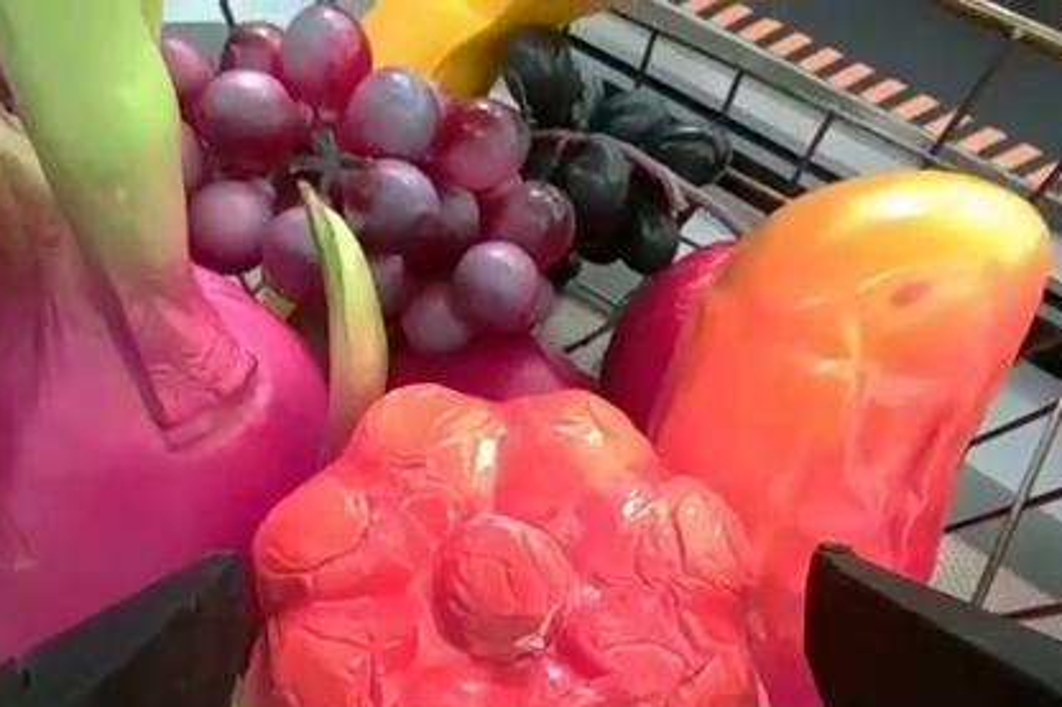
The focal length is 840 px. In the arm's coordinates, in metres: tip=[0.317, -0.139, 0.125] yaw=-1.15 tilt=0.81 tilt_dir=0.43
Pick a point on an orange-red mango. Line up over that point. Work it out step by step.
Orange-red mango: pixel (851, 384)
Spot straight below the gripper: (543, 594)
Error right in the picture ≈ 0.047 m
Error up in the picture ≈ 0.032 m
Picture right, in the arm's axes = (cos(yaw), sin(yaw)) = (cos(-1.15), sin(-1.15)) = (0.408, -0.913)
Picture up, in the arm's axes = (-sin(yaw), cos(yaw)) = (0.913, 0.408)
Move = error right × picture right + error up × picture up = 0.047 × (0.408, -0.913) + 0.032 × (0.913, 0.408) = (0.048, -0.030) m
Goal = tip + move = (0.317, -0.139) + (0.048, -0.030) = (0.365, -0.169) m
Length of the move = √(0.048² + (-0.030)²) = 0.057 m
Already lined up (within 0.02 m)? 0.057 ≥ 0.02, so no
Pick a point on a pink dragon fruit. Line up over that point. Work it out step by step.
Pink dragon fruit: pixel (37, 435)
Spot straight below the gripper: (543, 594)
Error right in the picture ≈ -0.073 m
Error up in the picture ≈ 0.024 m
Picture right, in the arm's axes = (cos(yaw), sin(yaw)) = (cos(-1.15), sin(-1.15)) = (0.408, -0.913)
Picture up, in the arm's axes = (-sin(yaw), cos(yaw)) = (0.913, 0.408)
Move = error right × picture right + error up × picture up = -0.073 × (0.408, -0.913) + 0.024 × (0.913, 0.408) = (-0.008, 0.076) m
Goal = tip + move = (0.317, -0.139) + (-0.008, 0.076) = (0.309, -0.063) m
Length of the move = √((-0.008)² + 0.076²) = 0.076 m
Already lined up (within 0.02 m)? 0.076 ≥ 0.02, so no
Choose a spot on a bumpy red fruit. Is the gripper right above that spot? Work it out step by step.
Bumpy red fruit: pixel (506, 641)
Spot straight below the gripper: (543, 594)
Error right in the picture ≈ -0.006 m
Error up in the picture ≈ -0.007 m
Picture right, in the arm's axes = (cos(yaw), sin(yaw)) = (cos(-1.15), sin(-1.15)) = (0.408, -0.913)
Picture up, in the arm's axes = (-sin(yaw), cos(yaw)) = (0.913, 0.408)
Move = error right × picture right + error up × picture up = -0.006 × (0.408, -0.913) + (-0.007) × (0.913, 0.408) = (-0.009, 0.003) m
Goal = tip + move = (0.317, -0.139) + (-0.009, 0.003) = (0.308, -0.136) m
Length of the move = √((-0.009)² + 0.003²) = 0.009 m
Lined up (within 0.02 m)? 0.009 < 0.02, so yes
